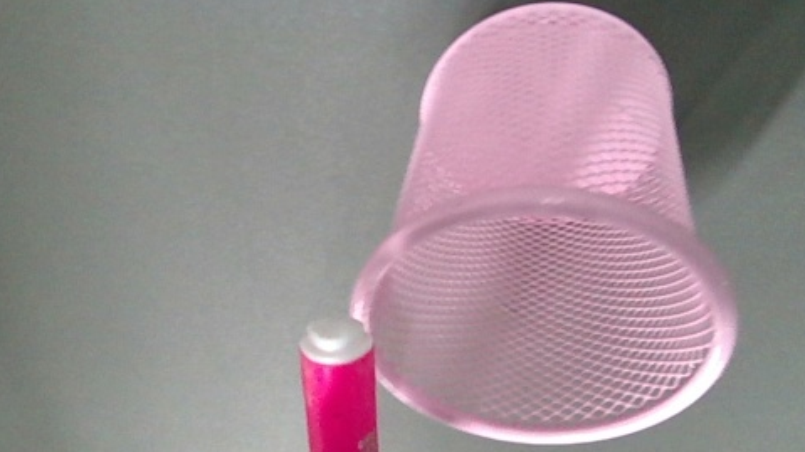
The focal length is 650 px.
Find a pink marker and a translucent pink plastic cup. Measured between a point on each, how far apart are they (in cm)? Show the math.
Pink marker: at (336, 346), depth ≈ 11.8 cm
Translucent pink plastic cup: at (541, 301), depth ≈ 19.9 cm
Gap in the image plane ≈ 5.6 cm
Depth gap = 19.9 - 11.8 = 8.1 cm
Total distance = √(gap in the image plane² + depth gap²) = √(5.6² + 8.1²) = 9.8 cm
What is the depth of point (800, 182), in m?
0.22
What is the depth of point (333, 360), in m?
0.12
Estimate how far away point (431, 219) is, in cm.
13.2
